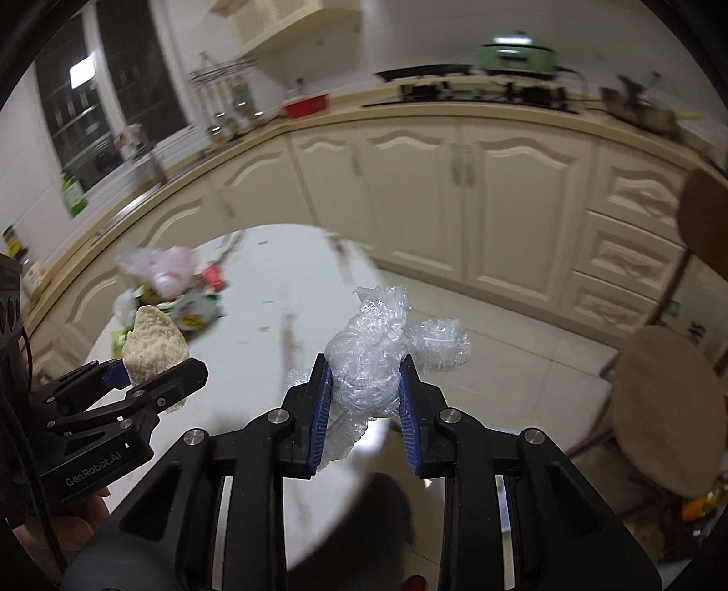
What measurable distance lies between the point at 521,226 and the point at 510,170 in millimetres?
193

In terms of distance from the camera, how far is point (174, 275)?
31.8cm

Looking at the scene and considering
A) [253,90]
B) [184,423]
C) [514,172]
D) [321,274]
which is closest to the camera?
[184,423]

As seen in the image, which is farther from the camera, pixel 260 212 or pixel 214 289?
pixel 260 212

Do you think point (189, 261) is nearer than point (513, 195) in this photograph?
Yes

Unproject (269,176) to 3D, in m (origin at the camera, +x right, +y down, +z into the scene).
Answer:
(-0.413, -0.528, 1.145)

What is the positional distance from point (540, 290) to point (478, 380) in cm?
40.2

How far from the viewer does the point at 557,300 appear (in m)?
0.86

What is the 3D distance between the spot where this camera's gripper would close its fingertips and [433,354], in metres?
0.04

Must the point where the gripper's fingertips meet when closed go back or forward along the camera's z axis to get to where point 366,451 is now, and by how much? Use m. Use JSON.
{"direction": "forward", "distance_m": 0.046}

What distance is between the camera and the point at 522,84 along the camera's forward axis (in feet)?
2.06

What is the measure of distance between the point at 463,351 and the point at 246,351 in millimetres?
221

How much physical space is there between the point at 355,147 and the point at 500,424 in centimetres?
111.2

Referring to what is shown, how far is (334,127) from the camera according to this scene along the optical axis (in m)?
0.95

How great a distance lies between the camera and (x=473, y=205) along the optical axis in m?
0.85

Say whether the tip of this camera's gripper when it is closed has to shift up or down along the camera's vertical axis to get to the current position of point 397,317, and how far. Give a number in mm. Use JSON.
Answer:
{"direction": "up", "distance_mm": 25}

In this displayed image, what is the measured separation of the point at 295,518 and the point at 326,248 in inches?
12.24

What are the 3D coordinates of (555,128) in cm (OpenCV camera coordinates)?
(50.5, -42.9, 50.4)

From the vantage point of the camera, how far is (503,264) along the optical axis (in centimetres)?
92.9

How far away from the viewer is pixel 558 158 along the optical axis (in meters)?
0.55

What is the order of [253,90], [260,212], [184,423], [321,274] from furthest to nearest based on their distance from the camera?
[253,90]
[260,212]
[321,274]
[184,423]

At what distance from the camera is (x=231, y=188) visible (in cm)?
103.3

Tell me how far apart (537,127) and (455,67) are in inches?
14.59

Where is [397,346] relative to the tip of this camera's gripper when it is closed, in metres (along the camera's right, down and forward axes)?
(0.015, -0.013, -0.005)

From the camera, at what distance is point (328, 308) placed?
28.9 centimetres

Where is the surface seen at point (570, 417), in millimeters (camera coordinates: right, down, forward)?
(711, 419, 691)

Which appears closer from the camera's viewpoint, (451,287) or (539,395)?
(539,395)
